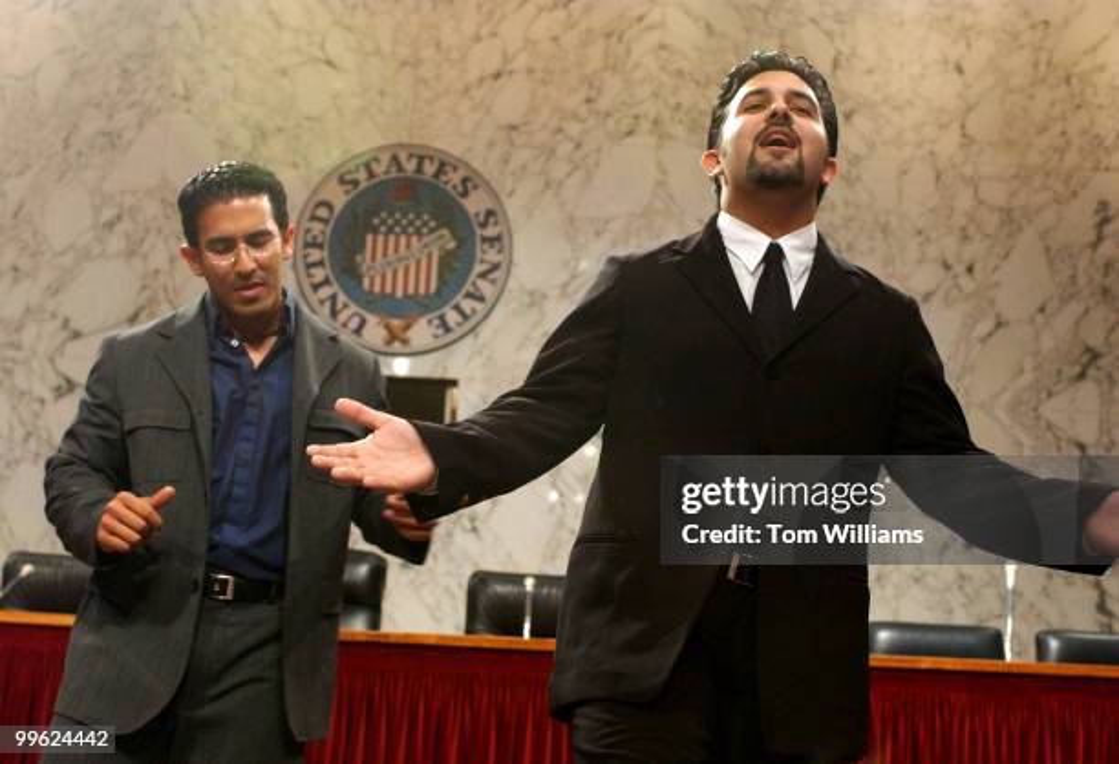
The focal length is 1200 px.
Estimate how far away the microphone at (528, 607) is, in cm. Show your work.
Edge pixels: (529, 575), (528, 639)
Real size across the line of sight ≈ 22.6 cm
Size in pixels = sqrt((529 - 528)^2 + (639 - 575)^2) = 64 px
Depth = focal length * real size / size in pixels = 1200 * 22.6 / 64 = 423.8 cm
